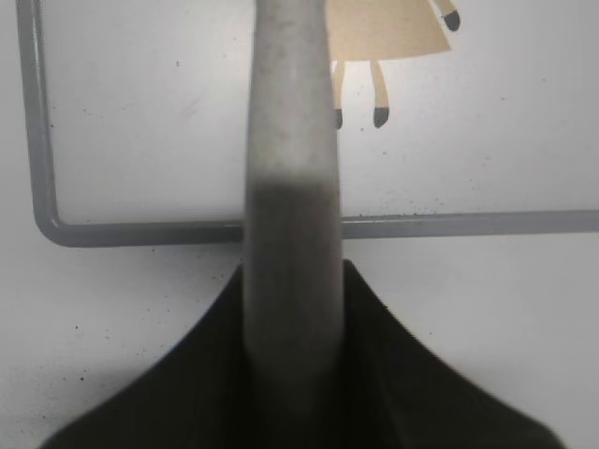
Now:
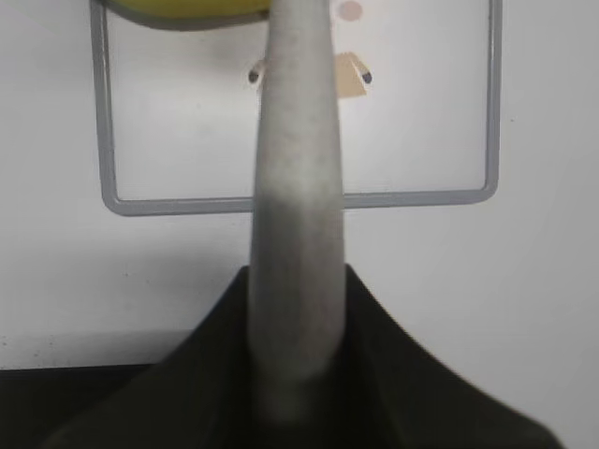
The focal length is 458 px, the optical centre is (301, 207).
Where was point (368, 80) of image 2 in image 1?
[454, 27]
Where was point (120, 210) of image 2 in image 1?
[60, 237]
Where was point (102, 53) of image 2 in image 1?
out of view
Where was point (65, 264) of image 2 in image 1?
out of view
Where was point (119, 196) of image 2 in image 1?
[60, 217]
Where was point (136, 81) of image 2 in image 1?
[77, 38]
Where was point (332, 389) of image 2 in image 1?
on the gripper
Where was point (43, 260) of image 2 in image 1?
out of view
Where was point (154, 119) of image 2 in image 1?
[107, 97]
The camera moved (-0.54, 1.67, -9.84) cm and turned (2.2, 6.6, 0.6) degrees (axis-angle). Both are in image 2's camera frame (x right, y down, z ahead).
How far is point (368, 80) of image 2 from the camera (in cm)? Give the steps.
Match in image 1: (454, 27)
Lens distortion: small
With the camera's turn undone = (454, 27) rotated by (-2.2, -6.6, -0.6) degrees = (394, 51)
Shift in y = 51 - 80 = -29 px
Pixels from centre = 51 - 207 = -156 px
Depth = (focal length × move down - pixels from centre × move ahead) / shift = (458 × 1.67 - (-156) × (-9.84)) / (-29) = (764.86 - 1535.04) / (-29) = -770.18 / (-29) = 26.6 cm
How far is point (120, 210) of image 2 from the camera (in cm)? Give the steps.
Match in image 1: (60, 237)
Lens distortion: small
With the camera's turn undone = (60, 237) rotated by (-2.2, -6.6, -0.6) degrees = (-13, 261)
Shift in x = -13 - 120 = -133 px
Pixels from centre = -13 - 301 = -314 px
Depth = (focal length × move right - pixels from centre × move ahead) / shift = (458 × (-0.54) - (-314) × (-9.84)) / (-133) = (-247.32 - 3089.76) / (-133) = -3337.08 / (-133) = 25.1 cm
